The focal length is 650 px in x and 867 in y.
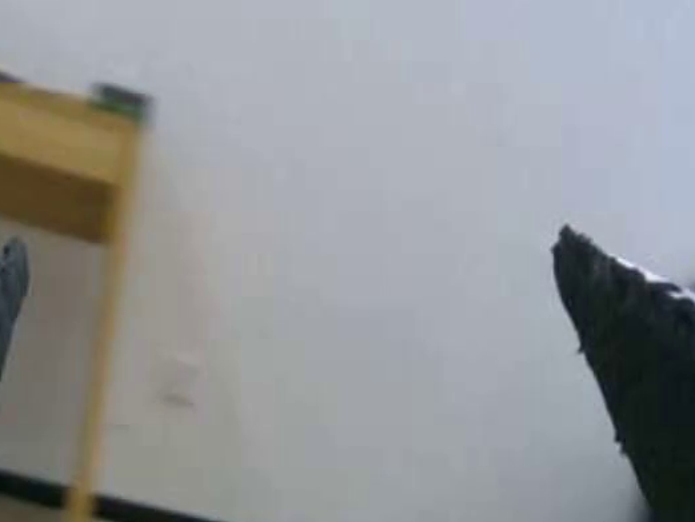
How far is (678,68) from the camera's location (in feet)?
6.812

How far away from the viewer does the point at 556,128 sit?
6.578 feet

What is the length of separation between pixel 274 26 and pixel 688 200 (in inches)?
50.80

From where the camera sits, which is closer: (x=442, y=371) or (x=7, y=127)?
(x=7, y=127)

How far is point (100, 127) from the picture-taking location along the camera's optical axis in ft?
4.103

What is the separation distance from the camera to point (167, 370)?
1768mm

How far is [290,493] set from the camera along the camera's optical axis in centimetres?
184.9

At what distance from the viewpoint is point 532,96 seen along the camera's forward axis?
78.02 inches

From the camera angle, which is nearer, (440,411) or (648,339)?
(648,339)

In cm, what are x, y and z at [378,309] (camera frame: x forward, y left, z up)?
(191.0, -7.9, -10.3)

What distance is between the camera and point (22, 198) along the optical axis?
1.560 metres

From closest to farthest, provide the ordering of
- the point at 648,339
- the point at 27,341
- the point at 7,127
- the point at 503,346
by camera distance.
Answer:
the point at 648,339 → the point at 7,127 → the point at 27,341 → the point at 503,346

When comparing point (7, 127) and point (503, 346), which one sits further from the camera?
point (503, 346)

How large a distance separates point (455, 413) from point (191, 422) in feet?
2.521

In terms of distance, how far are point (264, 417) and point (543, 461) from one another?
2.762 feet

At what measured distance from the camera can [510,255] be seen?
1.997 meters

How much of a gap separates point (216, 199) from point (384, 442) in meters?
0.712

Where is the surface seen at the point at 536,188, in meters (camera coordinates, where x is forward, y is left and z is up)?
(2.004, -0.536, 0.157)

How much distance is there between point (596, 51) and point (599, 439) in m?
0.857

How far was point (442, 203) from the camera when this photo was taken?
1.940 metres

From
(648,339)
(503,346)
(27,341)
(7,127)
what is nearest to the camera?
(648,339)

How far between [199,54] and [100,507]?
0.975 m

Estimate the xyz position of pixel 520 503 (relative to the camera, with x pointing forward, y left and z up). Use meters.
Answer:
(2.030, -0.500, -0.540)
